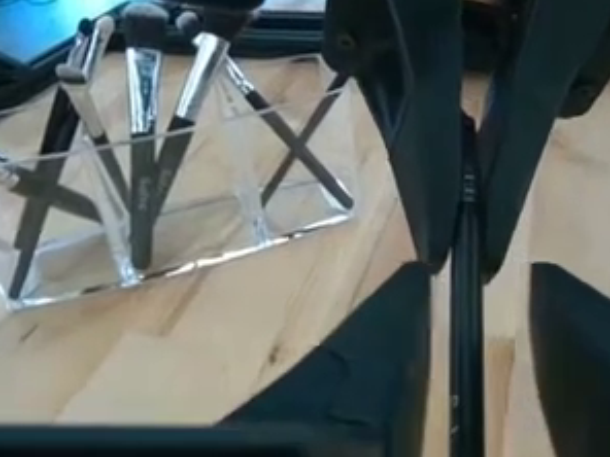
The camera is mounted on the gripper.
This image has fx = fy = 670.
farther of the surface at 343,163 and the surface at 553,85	surface at 343,163
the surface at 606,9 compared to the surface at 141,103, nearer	surface at 606,9
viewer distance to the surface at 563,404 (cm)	8.5
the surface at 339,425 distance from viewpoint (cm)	6.0
